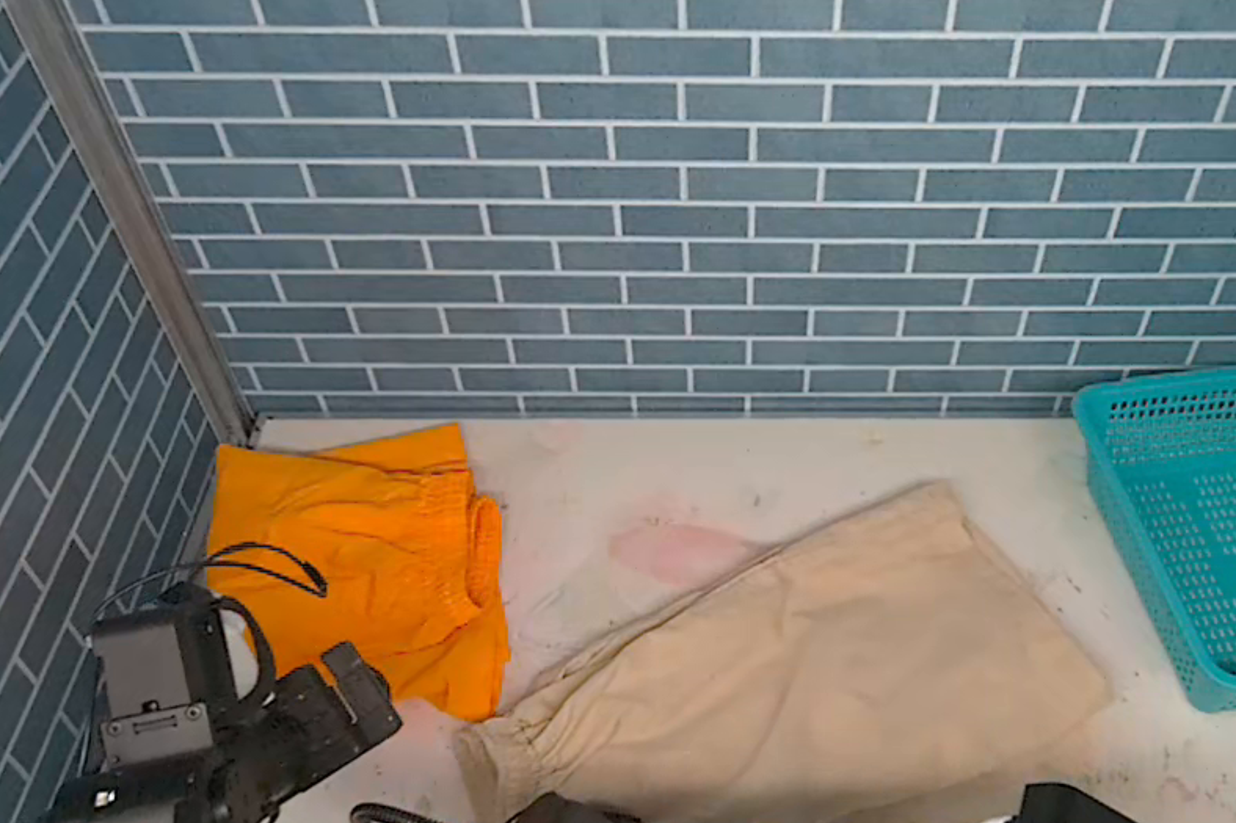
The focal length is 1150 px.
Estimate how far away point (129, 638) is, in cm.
58.1
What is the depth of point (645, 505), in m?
1.174
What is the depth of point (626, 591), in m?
1.113
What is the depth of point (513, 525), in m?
1.171
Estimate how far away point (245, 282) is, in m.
1.151
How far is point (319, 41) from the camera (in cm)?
96.4
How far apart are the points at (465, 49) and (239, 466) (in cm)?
46.3
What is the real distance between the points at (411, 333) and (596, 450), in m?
0.227
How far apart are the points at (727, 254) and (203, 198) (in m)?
0.494
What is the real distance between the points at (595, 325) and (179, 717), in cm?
69.9
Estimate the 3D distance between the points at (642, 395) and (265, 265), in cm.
40.0
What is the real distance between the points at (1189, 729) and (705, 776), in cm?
43.0
